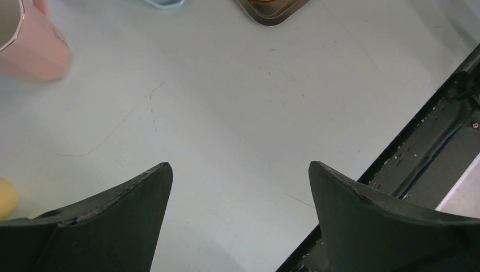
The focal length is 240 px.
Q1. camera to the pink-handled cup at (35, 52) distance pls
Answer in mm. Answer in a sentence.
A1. I'd say 247mm.

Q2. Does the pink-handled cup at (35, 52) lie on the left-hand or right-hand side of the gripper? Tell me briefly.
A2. Left!

